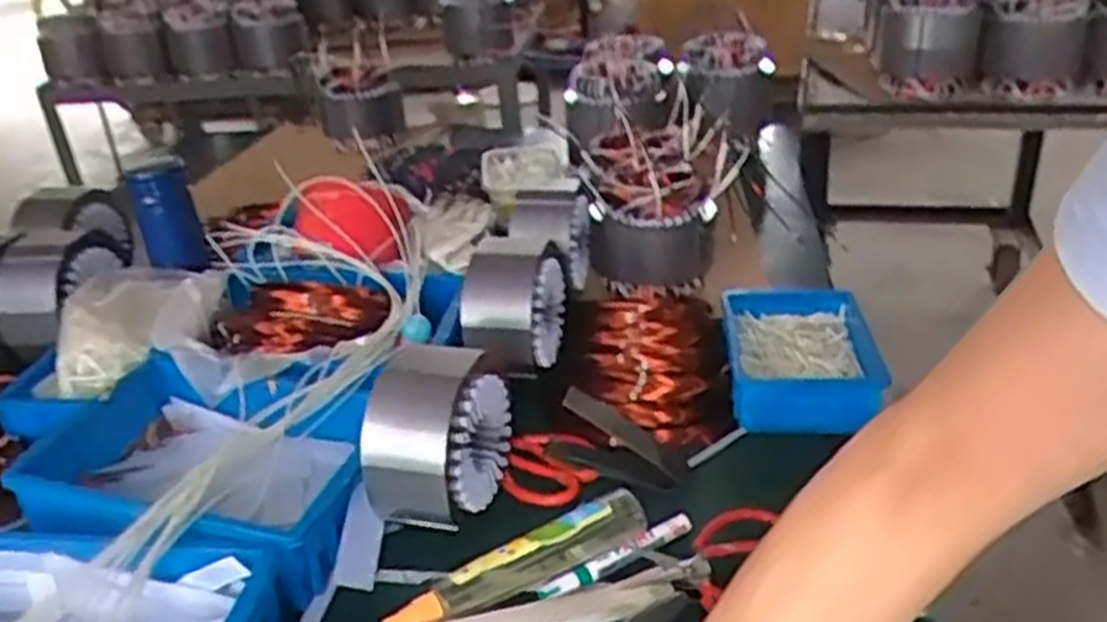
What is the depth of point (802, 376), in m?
0.975
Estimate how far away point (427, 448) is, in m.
0.767
